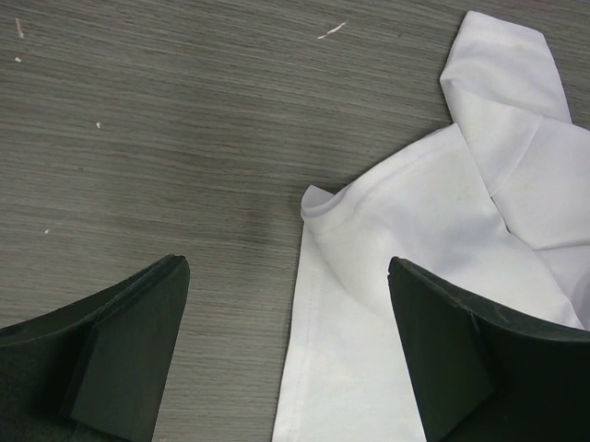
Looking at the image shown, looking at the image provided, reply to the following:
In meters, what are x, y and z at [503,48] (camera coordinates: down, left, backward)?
(-0.121, -0.144, -0.247)

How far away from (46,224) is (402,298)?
21.2cm

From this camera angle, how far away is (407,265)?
132mm

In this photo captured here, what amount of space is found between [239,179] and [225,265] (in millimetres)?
58

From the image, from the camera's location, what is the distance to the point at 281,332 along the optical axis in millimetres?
250

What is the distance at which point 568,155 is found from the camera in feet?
0.802

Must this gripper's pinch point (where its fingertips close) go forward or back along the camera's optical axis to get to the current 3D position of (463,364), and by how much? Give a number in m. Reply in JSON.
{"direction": "back", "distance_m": 0.063}

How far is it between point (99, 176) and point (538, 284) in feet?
0.988

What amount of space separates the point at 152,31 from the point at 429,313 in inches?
8.72

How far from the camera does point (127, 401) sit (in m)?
0.095

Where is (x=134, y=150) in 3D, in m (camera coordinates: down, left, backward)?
(-0.045, 0.100, -0.223)

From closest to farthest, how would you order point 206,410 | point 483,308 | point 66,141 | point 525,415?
point 525,415 → point 483,308 → point 66,141 → point 206,410

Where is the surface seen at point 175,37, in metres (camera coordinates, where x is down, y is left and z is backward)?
(-0.114, 0.074, -0.221)

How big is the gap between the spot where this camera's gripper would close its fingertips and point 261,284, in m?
0.099

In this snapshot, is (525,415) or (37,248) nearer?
(525,415)

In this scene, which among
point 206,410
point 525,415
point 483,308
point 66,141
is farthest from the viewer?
point 206,410

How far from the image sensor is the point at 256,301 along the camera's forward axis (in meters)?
0.245

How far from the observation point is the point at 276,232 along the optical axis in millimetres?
242

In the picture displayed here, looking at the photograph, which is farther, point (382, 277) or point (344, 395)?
point (344, 395)

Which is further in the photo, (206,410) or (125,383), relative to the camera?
(206,410)

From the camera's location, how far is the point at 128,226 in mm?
227

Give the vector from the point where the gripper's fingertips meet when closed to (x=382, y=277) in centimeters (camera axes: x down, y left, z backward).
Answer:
(1.5, -5.6, -7.2)

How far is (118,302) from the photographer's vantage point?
0.095 meters

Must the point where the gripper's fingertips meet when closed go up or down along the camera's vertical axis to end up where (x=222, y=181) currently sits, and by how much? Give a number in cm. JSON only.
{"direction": "up", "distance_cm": 4.5}

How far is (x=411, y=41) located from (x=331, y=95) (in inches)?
2.65

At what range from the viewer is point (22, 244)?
8.60 inches

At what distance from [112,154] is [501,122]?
25.5 centimetres
